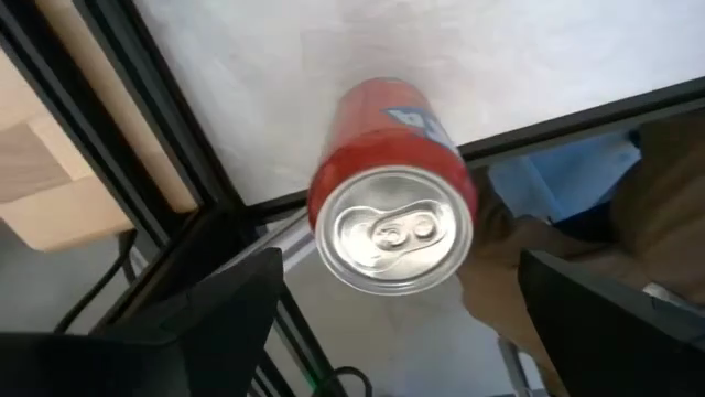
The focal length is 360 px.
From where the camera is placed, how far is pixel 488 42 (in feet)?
0.716

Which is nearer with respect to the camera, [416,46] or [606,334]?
[606,334]

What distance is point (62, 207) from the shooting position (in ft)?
1.007

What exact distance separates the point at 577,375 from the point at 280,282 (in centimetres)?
7.8

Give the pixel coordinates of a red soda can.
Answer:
(392,165)

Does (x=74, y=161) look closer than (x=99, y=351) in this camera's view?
No

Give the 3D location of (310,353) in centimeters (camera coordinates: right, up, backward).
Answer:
(-4.6, -15.2, -35.9)

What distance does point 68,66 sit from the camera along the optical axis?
9.04 inches

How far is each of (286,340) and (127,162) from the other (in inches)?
8.24

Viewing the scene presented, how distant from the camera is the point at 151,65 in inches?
8.82

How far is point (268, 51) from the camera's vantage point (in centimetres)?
22.8

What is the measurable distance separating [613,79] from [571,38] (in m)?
0.041

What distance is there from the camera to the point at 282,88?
0.788 ft

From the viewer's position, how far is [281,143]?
261mm

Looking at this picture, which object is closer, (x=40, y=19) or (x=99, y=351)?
(x=99, y=351)

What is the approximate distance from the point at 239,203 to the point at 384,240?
0.587ft

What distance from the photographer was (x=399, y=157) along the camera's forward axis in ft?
0.435

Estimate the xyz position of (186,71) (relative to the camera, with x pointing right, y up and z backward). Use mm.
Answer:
(-113, 88, -237)
